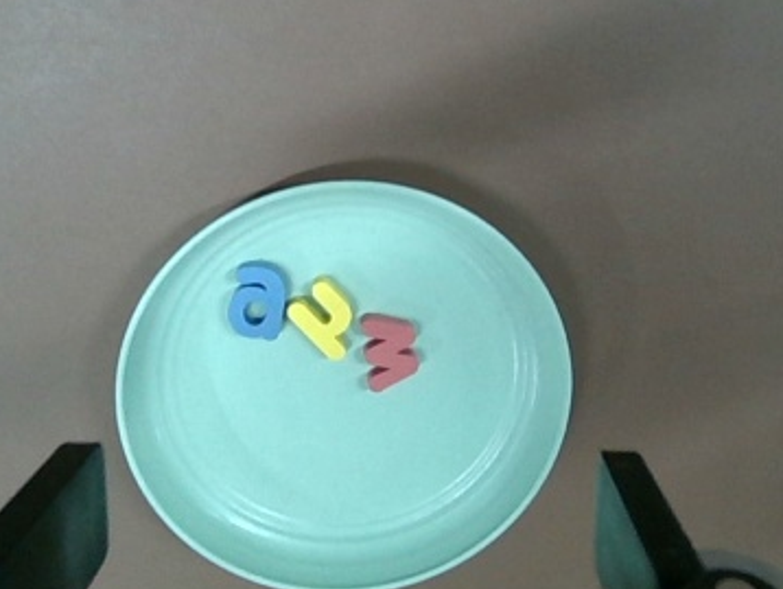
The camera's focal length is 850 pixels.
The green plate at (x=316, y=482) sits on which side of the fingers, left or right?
Left, judging by the image.
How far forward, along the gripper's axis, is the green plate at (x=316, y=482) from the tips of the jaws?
0.23 meters ahead.
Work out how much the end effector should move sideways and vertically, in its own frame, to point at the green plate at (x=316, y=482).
Shift 0.03 meters left and 0.10 meters down.
